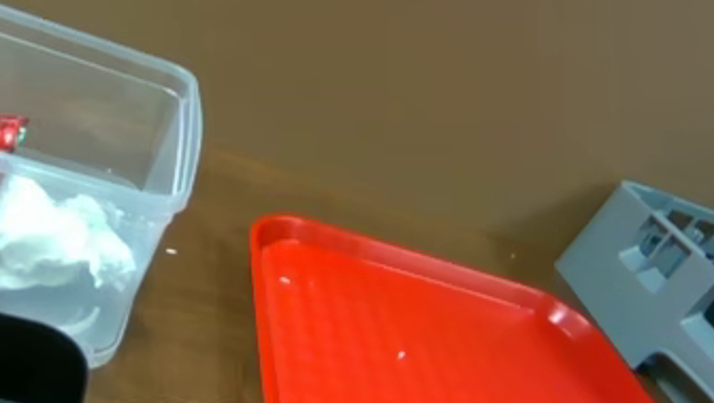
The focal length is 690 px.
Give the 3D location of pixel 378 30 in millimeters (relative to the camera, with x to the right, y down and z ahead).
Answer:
(15, -142, 593)

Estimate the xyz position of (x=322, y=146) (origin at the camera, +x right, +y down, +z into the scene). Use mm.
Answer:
(-33, -50, 635)

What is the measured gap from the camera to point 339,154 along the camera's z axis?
2.104ft

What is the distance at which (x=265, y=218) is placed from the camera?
50.3 cm

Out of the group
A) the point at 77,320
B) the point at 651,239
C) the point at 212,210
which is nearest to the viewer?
the point at 77,320

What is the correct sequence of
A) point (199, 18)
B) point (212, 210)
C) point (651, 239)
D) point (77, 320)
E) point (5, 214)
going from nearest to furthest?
point (5, 214)
point (77, 320)
point (212, 210)
point (199, 18)
point (651, 239)

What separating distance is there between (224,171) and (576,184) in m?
0.341

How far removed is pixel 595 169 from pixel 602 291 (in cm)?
11.9

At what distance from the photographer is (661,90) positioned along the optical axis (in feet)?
2.192

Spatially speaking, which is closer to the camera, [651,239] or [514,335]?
[514,335]

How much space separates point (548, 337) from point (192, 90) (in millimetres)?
341

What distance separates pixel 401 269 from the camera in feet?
1.819

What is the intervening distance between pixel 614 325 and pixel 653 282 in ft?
0.157

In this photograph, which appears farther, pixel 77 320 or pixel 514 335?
pixel 514 335

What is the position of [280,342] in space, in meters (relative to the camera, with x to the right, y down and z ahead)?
(-0.046, 0.084, 0.407)

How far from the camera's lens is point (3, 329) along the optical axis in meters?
0.268

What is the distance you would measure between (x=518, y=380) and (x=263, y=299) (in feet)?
0.623

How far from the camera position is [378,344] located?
1.484ft

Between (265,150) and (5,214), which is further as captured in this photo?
(265,150)

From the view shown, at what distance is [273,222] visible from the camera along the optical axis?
50.7cm

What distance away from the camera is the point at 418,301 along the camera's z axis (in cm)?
52.4

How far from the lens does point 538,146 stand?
67.4 cm

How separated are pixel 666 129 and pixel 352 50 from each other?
306 millimetres
